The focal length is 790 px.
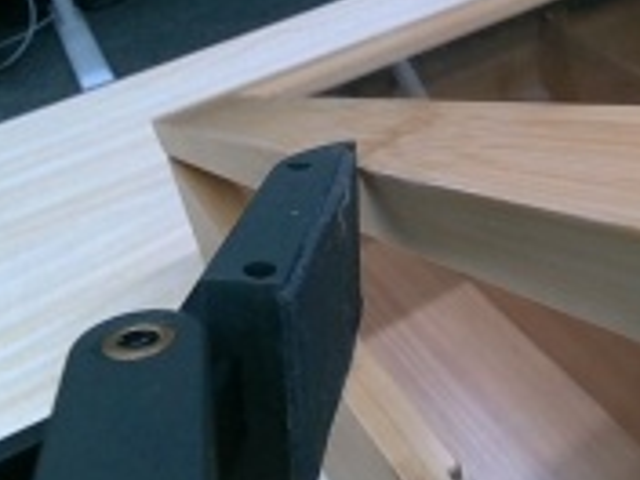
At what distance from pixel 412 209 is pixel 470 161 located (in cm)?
1.4

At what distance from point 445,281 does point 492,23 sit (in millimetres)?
105

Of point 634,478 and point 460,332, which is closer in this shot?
point 634,478

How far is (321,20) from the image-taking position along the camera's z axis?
1.614 ft

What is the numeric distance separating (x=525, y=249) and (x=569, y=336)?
0.594ft

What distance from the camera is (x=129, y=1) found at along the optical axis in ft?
7.020

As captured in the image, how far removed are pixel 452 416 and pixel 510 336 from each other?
3.9cm

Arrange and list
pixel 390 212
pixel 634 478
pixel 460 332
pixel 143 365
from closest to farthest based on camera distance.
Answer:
pixel 143 365 < pixel 390 212 < pixel 634 478 < pixel 460 332

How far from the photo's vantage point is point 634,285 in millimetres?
75

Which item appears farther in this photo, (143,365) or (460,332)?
(460,332)

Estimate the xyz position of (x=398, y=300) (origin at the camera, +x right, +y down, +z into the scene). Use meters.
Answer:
(0.031, 0.022, 0.303)

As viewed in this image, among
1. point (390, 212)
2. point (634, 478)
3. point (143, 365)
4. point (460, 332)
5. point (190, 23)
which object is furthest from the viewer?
point (190, 23)

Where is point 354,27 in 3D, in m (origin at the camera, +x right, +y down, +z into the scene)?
(0.022, -0.130, 0.477)

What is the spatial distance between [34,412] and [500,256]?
0.793ft

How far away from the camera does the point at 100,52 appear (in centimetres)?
180.5

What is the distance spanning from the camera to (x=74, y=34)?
6.065ft

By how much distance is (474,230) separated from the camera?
0.097 meters

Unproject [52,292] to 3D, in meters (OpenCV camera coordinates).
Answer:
(-0.104, 0.020, 0.344)

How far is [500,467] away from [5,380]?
0.592 ft

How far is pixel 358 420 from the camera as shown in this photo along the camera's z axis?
0.174 metres

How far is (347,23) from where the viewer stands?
48.4 cm

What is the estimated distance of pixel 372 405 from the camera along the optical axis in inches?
6.91
